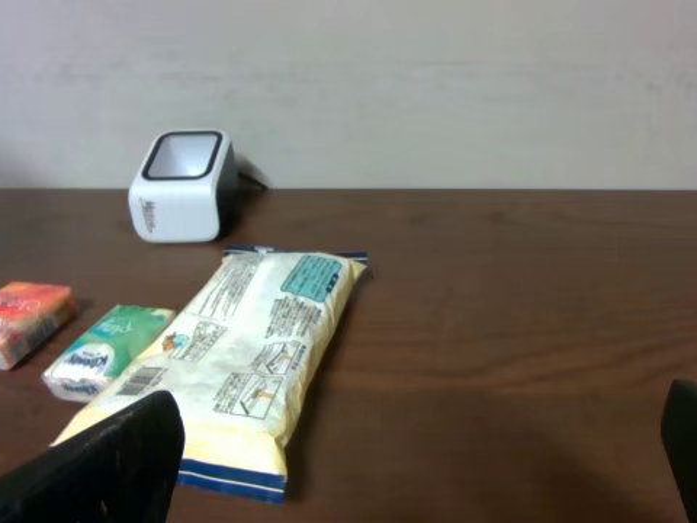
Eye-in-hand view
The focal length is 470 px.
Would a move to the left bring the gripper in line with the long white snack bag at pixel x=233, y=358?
yes
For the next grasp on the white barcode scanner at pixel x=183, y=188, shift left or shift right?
left
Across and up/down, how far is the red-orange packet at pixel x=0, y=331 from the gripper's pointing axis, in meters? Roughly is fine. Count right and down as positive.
[-0.29, 0.11]
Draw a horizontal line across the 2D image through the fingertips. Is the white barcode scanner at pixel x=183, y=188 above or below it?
above
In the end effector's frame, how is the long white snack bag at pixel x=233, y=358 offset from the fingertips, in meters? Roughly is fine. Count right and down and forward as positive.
[-0.11, 0.11, 0.17]
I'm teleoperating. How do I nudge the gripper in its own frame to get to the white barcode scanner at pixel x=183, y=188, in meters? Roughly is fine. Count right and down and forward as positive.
[-0.23, 0.06, 0.38]
